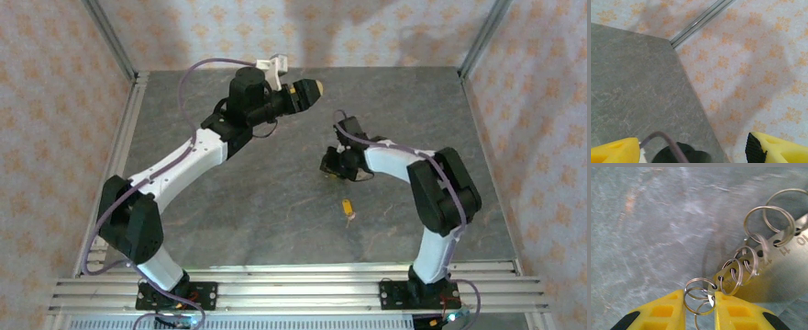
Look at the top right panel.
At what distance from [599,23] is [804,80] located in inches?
26.13

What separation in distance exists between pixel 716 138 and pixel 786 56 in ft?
1.290

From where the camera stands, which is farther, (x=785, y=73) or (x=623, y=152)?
(x=785, y=73)

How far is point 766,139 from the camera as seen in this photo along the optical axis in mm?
84

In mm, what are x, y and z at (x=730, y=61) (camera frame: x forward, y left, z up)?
(688, -124, 80)

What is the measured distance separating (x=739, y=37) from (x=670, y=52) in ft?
0.948

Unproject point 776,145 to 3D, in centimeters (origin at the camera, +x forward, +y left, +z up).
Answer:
(7.7, -3.4, -2.8)

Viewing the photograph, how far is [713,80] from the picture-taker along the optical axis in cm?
73.0

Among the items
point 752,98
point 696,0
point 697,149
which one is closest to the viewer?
point 697,149

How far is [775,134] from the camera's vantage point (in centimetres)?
62.5

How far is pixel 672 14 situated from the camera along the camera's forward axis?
620 mm

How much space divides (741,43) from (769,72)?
5.83 inches

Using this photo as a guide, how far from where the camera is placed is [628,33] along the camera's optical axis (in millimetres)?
570

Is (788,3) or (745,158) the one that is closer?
(788,3)

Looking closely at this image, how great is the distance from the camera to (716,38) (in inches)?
28.04

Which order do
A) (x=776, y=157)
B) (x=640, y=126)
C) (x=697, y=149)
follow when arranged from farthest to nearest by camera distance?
(x=697, y=149) → (x=640, y=126) → (x=776, y=157)

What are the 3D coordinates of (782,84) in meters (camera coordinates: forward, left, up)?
(0.604, -0.286, -0.009)

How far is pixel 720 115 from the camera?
721 mm

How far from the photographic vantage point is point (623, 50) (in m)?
0.515

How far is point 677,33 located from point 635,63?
302 millimetres

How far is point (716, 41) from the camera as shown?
2.335 feet

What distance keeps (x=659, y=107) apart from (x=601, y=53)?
0.220 meters
